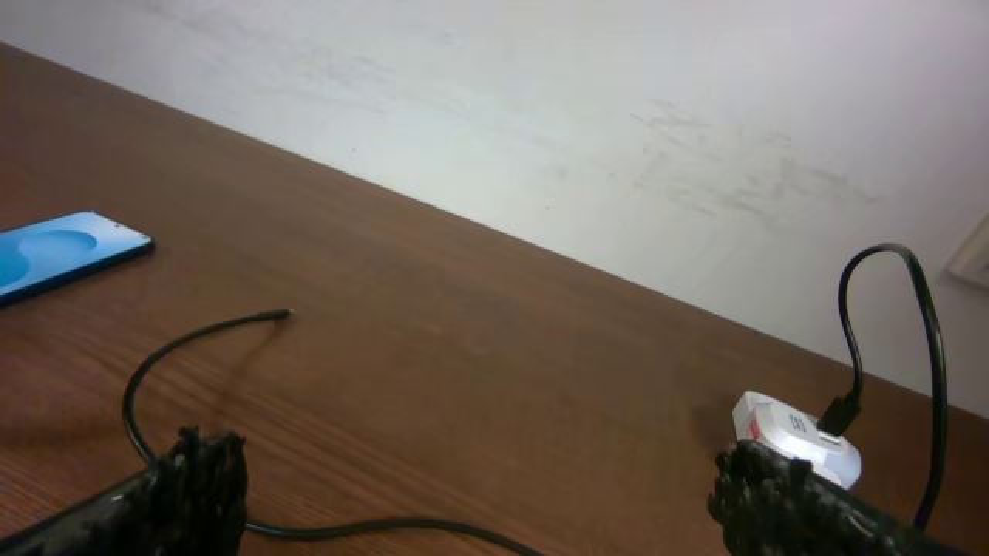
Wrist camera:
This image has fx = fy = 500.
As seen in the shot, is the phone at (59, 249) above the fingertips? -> Yes.
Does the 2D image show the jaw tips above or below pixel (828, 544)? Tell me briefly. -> The jaw tips appear above pixel (828, 544) in the 2D image.
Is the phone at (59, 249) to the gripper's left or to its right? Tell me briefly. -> Going by the photo, left.
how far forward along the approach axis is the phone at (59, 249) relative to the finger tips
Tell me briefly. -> 27.0 centimetres from the fingertips.
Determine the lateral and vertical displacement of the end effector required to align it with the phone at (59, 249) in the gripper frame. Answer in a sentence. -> It's 32.3 centimetres to the left and 6.4 centimetres down.
